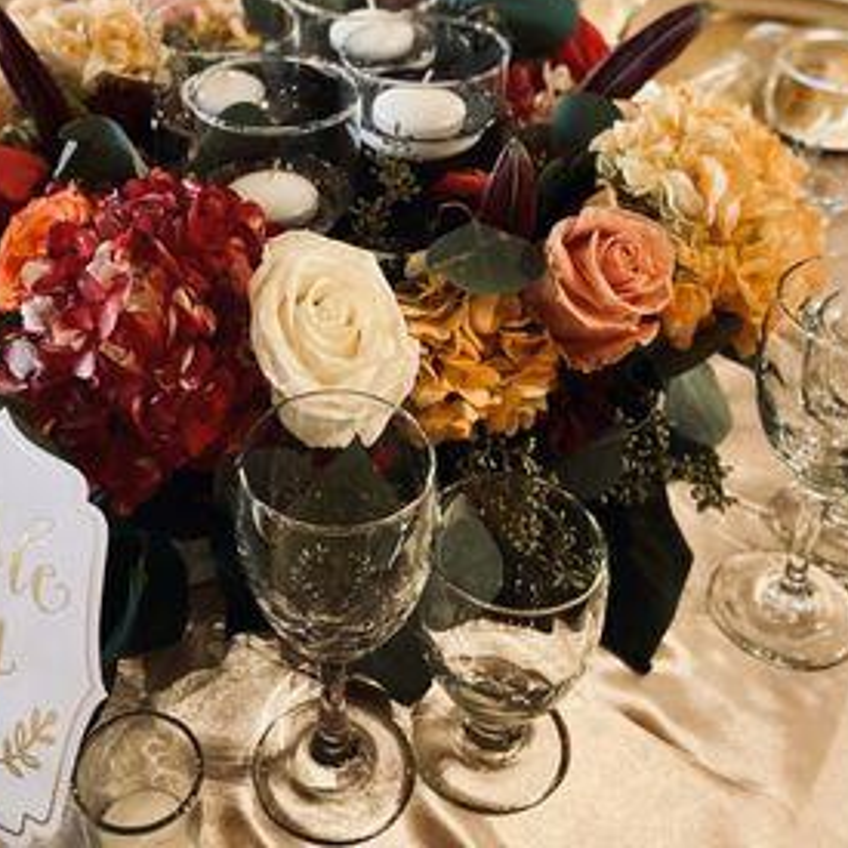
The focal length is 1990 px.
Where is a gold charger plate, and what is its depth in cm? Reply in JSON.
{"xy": [794, 7], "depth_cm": 154.7}
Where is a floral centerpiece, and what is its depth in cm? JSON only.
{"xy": [436, 328], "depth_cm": 93.2}
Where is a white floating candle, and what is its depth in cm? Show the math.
Pixel: (420, 112)
Opposite edges: (374, 109), (464, 115)
Apparent size = sqrt((464 - 374)^2 + (115 - 109)^2) = 90 px
True size: about 4.5 cm
Distance = focal length * true size / apparent size = 1990 * 4.5 / 90 = 99.5 cm
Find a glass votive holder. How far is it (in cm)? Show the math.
Pixel: (275, 137)
Opposite edges: (211, 66), (346, 208)
Apparent size = sqrt((346 - 211)^2 + (208 - 66)^2) = 196 px
True size: about 9.8 cm
Distance = focal length * true size / apparent size = 1990 * 9.8 / 196 = 99.5 cm
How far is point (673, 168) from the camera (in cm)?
95.8
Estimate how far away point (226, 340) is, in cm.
89.4
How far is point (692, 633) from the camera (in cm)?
101.4
